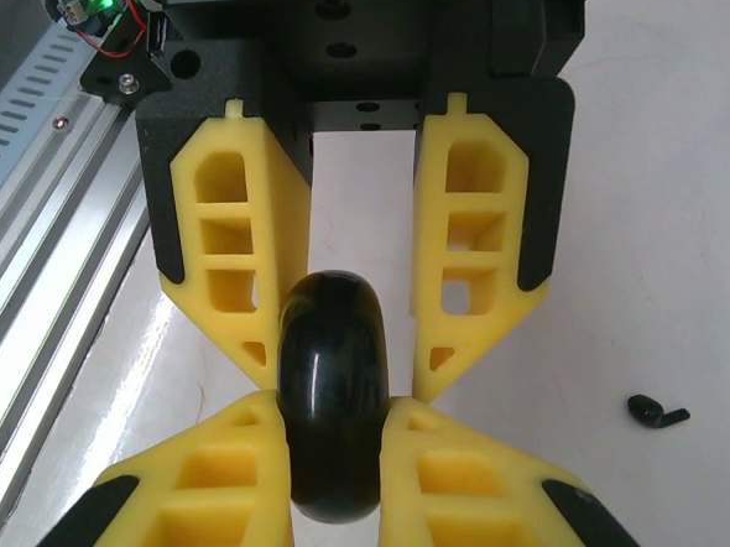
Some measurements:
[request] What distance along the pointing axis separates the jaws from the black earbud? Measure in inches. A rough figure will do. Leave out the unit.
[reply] 5
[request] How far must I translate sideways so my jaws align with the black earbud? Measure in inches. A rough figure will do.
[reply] right: 7
